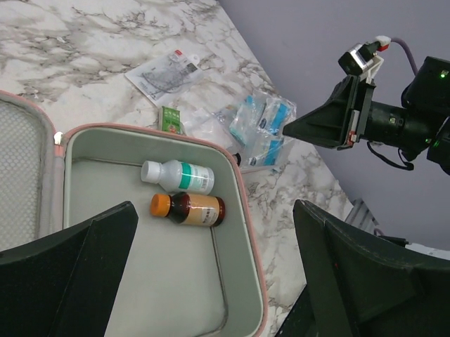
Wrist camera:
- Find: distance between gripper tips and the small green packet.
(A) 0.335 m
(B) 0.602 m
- A
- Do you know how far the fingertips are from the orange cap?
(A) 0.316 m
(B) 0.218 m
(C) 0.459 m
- B
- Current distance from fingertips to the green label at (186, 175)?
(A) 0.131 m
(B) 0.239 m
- B
